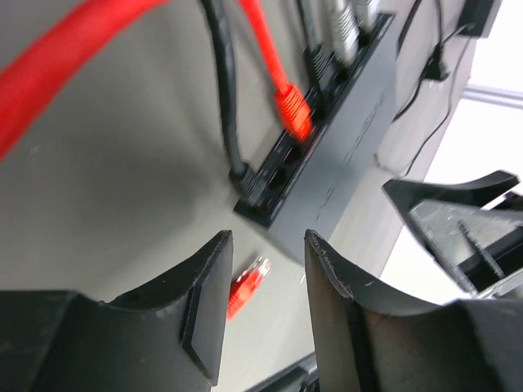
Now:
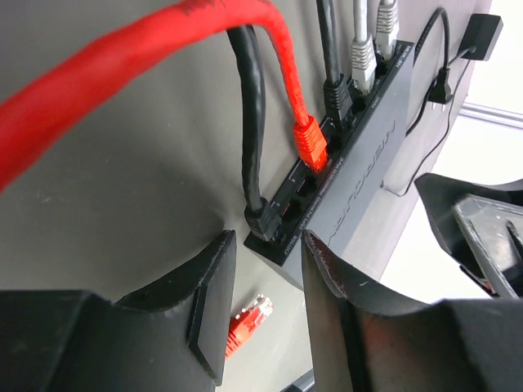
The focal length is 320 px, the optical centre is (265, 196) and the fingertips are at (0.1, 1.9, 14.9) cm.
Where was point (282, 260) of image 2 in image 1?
[269, 223]
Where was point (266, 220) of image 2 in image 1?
[249, 183]
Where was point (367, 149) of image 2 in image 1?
[353, 120]
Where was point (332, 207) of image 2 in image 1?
[319, 176]
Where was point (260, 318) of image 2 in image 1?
[260, 278]
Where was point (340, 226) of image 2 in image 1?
[330, 197]
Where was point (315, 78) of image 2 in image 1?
[295, 50]
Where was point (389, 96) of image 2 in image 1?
[372, 68]
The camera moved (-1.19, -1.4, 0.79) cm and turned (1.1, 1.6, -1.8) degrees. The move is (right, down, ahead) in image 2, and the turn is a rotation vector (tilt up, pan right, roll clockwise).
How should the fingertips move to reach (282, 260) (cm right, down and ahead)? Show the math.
Match in image 1: (269, 223)
Lens distortion: small
Without the rotation = (269, 223) rotated by (-1.1, -1.6, 1.8) degrees = (259, 229)
Shift in y = 229 - 260 = -31 px
Pixels from centre = 229 - 196 = 33 px
Depth = (focal length * move down - pixels from centre * move ahead) / shift = (320 * (-1.4) - 33 * 0.79) / (-31) = (-448 - 26.07) / (-31) = -474.07 / (-31) = 15.3 cm
Right of the camera = (x - centre x) * depth / focal length = (282 - 265) * 15.3 / 320 = 0.8 cm
Down from the camera = (y - centre y) * depth / focal length = (260 - 196) * 15.3 / 320 = 3.1 cm
From the fingertips = (right, down, depth) - fingertips = (0.8, 3.1, 15.3) - (0.1, 1.9, 14.9) = (0.7, 1.2, 0.4) cm
Between the fingers? maybe
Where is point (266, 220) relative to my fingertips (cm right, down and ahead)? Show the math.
Match in image 1: (249, 183)
Lens distortion: small
Without the rotation = (249, 183) rotated by (-1.1, -1.6, 1.8) degrees = (240, 188)
Shift in y = 188 - 220 = -32 px
Pixels from centre = 188 - 196 = -8 px
Depth = (focal length * move down - pixels from centre * move ahead) / shift = (320 * (-1.4) - (-8) * 0.79) / (-32) = (-448 - (-6.32)) / (-32) = -441.68 / (-32) = 13.8 cm
Right of the camera = (x - centre x) * depth / focal length = (266 - 265) * 13.8 / 320 = 0.0 cm
Down from the camera = (y - centre y) * depth / focal length = (220 - 196) * 13.8 / 320 = 1.0 cm
From the fingertips = (right, down, depth) - fingertips = (0.0, 1.0, 13.8) - (0.1, 1.9, 14.9) = (-0.1, -0.9, -1.1) cm
Between the fingers? maybe
